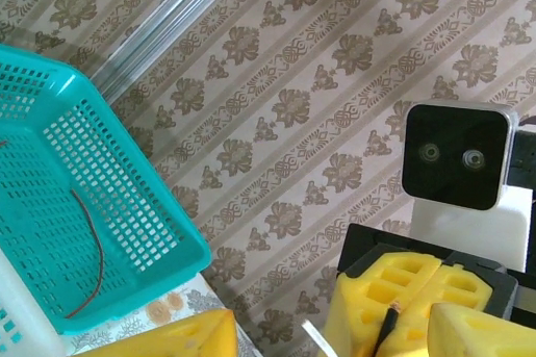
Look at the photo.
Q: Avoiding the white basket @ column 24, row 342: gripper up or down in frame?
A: Up.
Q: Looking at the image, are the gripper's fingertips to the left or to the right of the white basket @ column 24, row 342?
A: Right.
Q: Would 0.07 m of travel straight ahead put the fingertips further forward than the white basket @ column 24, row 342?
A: No.
